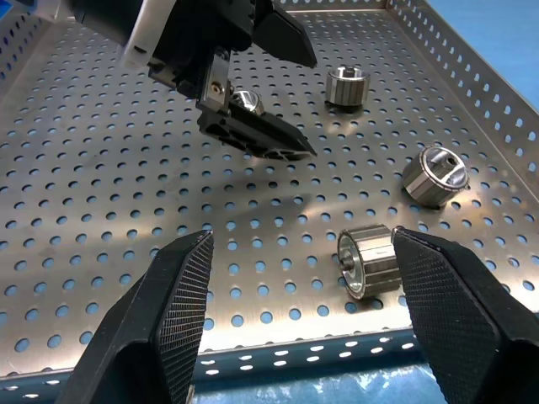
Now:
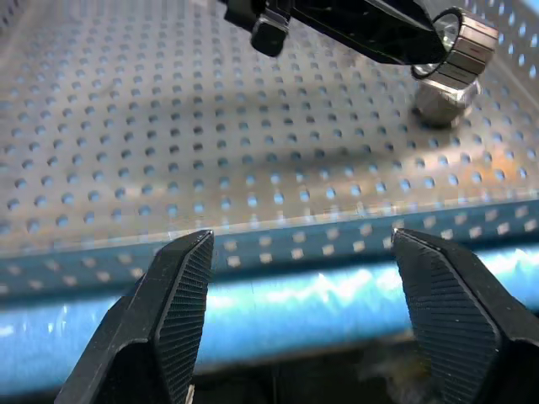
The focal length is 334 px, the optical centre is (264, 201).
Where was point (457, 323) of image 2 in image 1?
on the gripper
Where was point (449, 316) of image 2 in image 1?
on the gripper
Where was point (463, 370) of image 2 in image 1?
on the gripper
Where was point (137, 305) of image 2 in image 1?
on the gripper
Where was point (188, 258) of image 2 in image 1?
on the gripper
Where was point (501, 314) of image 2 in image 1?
on the gripper
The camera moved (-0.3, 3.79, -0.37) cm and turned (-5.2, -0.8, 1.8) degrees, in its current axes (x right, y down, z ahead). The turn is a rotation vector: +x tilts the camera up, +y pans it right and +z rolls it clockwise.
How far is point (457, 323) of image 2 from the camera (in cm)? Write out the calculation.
Same point in image 1: it moves with the camera, so can't triangulate
Estimated depth ≈ 7.1 cm
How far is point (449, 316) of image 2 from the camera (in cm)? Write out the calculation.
Same point in image 1: it moves with the camera, so can't triangulate
Estimated depth ≈ 7.4 cm
